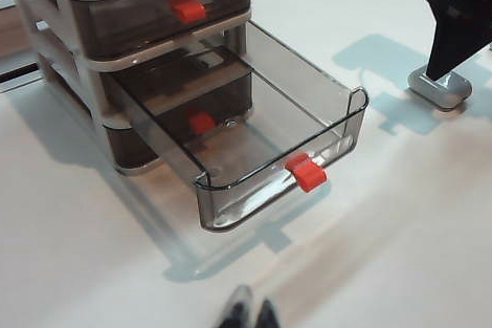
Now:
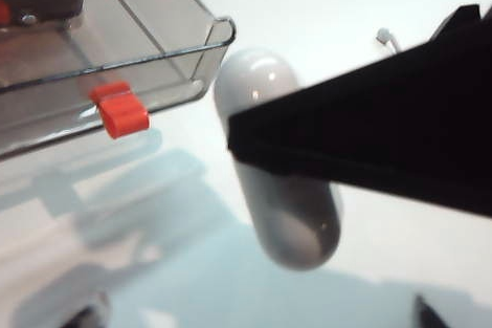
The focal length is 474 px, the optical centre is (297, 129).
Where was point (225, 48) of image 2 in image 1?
[363, 110]
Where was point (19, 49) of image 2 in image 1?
[221, 142]
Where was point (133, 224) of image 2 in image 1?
[328, 250]
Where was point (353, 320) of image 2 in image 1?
out of view
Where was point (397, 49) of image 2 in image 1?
out of view
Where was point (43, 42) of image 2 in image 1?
[234, 133]
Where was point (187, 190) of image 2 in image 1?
[360, 217]
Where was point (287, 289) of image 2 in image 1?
[458, 281]
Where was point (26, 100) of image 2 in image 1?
[254, 180]
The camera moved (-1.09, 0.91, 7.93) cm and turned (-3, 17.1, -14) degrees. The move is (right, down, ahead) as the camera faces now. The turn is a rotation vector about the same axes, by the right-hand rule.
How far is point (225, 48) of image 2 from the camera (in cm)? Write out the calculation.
Same point in image 1: (363, 110)
Lens distortion: small
With the camera's turn undone = (363, 110) rotated by (3, -17.1, 14) degrees = (228, 84)
Disparity in y = 84 − 48 = 36 px
Pixels from centre = 84 − 129 = -45 px
Depth = (focal length × move down − pixels from centre × move ahead) ÷ disparity = (474 × 0.91 − (-45) × 7.93) ÷ 36 = (431.34 − (-356.85)) ÷ 36 = 788.19 ÷ 36 = 21.9 cm
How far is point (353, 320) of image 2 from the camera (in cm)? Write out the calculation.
Same point in image 1: out of view, so can't triangulate
Depth ≈ 26.2 cm
